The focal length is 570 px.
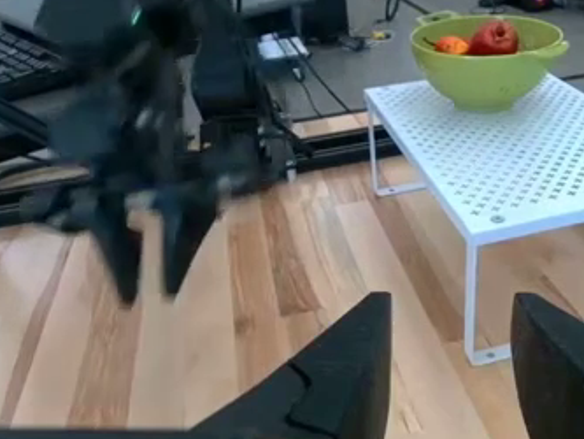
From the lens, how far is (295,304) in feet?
1.844

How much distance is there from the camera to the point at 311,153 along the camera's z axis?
804 millimetres

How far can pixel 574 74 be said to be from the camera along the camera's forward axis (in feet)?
11.392

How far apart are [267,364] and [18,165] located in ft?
1.951

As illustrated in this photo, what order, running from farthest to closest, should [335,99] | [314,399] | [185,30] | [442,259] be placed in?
[335,99]
[442,259]
[185,30]
[314,399]

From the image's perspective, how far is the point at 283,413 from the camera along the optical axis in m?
0.062

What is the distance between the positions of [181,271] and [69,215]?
0.300ft

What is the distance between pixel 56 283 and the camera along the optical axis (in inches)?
25.85

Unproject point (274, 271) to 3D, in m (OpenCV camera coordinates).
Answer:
(-0.015, 0.054, 0.616)

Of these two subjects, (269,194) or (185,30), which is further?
(269,194)

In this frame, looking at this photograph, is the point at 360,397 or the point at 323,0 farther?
the point at 323,0

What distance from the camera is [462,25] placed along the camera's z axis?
57.6 centimetres

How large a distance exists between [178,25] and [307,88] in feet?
9.768

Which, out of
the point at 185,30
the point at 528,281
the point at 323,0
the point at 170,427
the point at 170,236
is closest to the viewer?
the point at 170,236

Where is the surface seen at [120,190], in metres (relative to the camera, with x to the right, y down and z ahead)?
(-0.124, -0.022, 0.453)

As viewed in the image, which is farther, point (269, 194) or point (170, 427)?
point (269, 194)

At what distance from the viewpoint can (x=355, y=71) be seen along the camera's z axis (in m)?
3.566

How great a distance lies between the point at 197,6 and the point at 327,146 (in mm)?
353

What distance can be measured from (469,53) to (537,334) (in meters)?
0.514

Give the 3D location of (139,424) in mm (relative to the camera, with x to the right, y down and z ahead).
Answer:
(-115, 159, 471)

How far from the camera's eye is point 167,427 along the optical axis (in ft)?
1.521

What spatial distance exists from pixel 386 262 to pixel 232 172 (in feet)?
0.770

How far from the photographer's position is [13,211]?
0.782m
